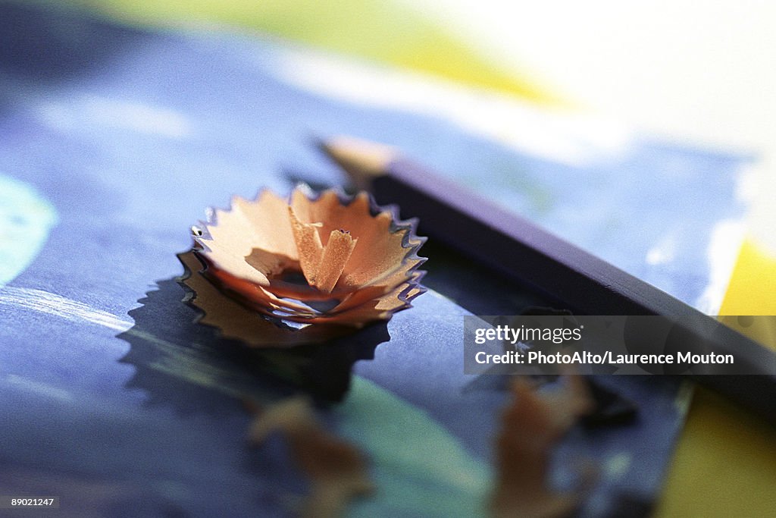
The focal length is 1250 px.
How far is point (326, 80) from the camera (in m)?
0.18
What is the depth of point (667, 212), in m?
0.15
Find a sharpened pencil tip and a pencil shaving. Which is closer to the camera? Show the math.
Sharpened pencil tip: pixel (358, 158), depth ≈ 14.7 cm
Pencil shaving: pixel (301, 265), depth ≈ 12.0 cm
Comparison: 12.0 < 14.7
Closer to the camera: pencil shaving
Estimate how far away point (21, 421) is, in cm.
10.8
